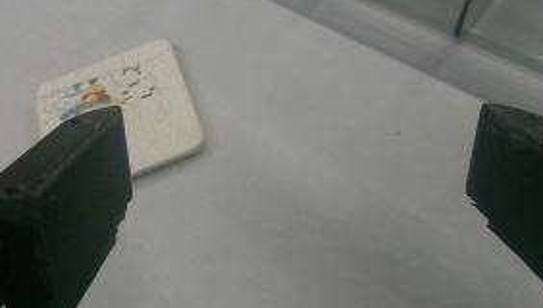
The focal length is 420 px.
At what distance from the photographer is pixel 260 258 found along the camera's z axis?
128 millimetres

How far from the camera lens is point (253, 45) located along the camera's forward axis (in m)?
0.170

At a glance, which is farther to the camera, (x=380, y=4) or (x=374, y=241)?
(x=380, y=4)

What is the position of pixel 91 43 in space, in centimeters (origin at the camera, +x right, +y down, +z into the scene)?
(-7.9, -4.9, 18.1)

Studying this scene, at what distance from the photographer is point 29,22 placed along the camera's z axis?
0.631ft

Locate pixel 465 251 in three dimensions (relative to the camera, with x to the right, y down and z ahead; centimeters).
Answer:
(5.6, 2.8, 12.3)

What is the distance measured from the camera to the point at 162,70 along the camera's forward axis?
16.3 cm

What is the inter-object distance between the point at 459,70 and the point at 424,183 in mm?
49

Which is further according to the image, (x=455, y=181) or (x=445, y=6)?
(x=445, y=6)

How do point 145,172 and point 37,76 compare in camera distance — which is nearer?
point 145,172

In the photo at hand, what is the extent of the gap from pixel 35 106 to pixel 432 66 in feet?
0.513

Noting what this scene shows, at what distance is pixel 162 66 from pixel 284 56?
0.048 m

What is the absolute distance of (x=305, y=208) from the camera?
13.4cm

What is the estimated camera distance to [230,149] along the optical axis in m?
0.147

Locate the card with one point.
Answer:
(124,101)

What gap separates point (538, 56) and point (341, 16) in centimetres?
7.4

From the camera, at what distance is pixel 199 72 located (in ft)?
0.544

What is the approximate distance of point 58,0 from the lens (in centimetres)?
19.7
